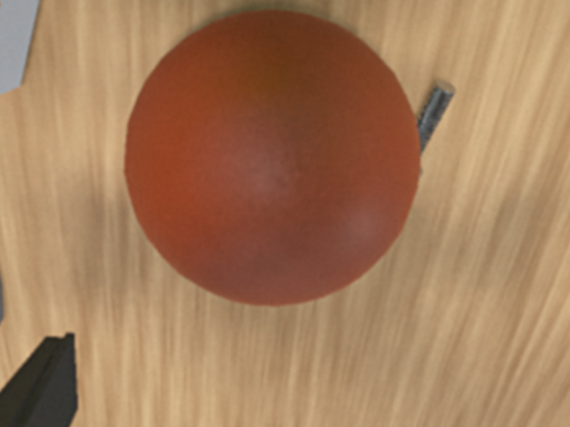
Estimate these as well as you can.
* **the ball seen at (272, 157) vs the bolt seen at (434, 112) nearer:** The ball
* **pixel (104, 277) observed depth:** 21.5 cm
* **closer to camera (pixel (283, 189) vs pixel (529, 253)):** Pixel (283, 189)
* **pixel (564, 277) depth estimate:** 23.8 cm
* **point-to-point distance the bolt seen at (434, 112)–the ball seen at (272, 157):** 6.6 cm
* **depth reading for pixel (405, 292):** 23.4 cm
* **closer to camera (pixel (164, 11) vs pixel (347, 116)):** Pixel (347, 116)
